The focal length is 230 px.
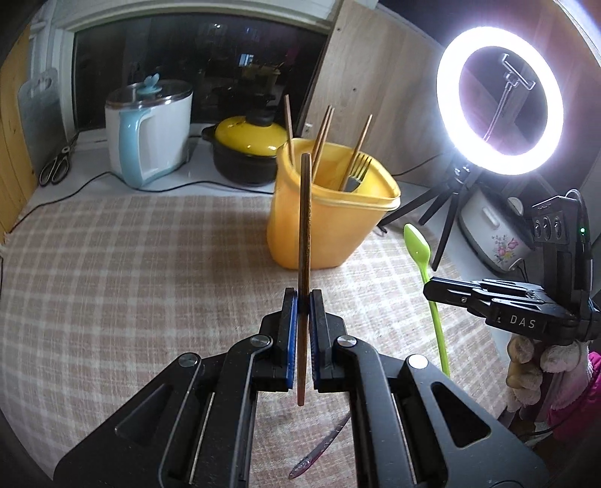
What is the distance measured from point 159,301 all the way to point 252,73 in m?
0.496

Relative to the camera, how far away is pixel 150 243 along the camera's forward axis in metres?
0.264

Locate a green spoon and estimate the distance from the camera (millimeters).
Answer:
[425,263], 182 millimeters

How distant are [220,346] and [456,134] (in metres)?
0.439

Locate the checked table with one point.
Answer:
[132,270]

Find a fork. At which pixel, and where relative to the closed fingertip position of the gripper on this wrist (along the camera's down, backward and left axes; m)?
(357, 173), offset (-0.125, -0.180, -0.079)

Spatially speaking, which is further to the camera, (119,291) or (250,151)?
(250,151)

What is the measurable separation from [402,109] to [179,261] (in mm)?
575

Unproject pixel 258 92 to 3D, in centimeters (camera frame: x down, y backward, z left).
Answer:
(-34.6, -46.9, 10.3)

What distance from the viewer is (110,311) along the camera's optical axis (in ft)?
0.611

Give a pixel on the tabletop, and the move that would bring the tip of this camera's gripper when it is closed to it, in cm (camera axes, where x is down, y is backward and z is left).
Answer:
(113, 270), offset (0.7, -8.7, 23.6)

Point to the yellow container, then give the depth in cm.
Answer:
(331, 222), 24.0 cm

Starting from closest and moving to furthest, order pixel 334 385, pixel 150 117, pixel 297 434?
pixel 334 385 → pixel 297 434 → pixel 150 117

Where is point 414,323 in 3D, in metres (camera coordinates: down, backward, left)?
(0.130, -0.305, -0.171)

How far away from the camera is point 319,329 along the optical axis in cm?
8.4

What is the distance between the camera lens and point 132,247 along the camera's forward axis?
25.0 centimetres

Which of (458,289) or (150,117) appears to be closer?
(458,289)

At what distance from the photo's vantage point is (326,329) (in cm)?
8.4

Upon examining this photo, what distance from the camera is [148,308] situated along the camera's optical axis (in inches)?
8.25

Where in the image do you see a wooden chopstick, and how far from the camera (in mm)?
(305, 225), 107 mm

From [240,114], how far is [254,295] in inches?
17.74

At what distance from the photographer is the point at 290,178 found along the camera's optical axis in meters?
0.209

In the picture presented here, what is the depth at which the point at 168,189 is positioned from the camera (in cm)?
34.1
